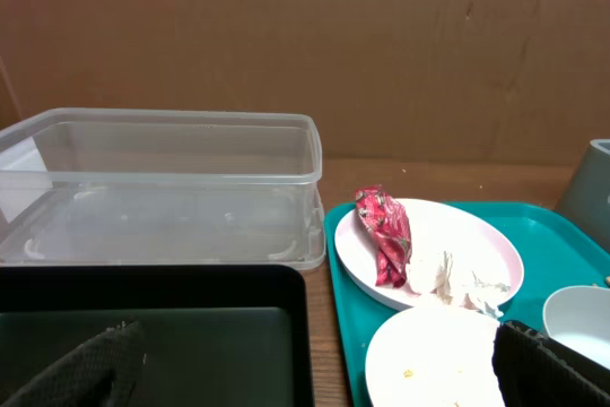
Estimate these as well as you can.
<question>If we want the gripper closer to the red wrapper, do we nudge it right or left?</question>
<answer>right</answer>
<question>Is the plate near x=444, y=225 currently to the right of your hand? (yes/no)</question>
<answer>yes</answer>
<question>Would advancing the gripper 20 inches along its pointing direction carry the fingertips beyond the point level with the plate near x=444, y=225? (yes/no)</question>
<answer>yes</answer>
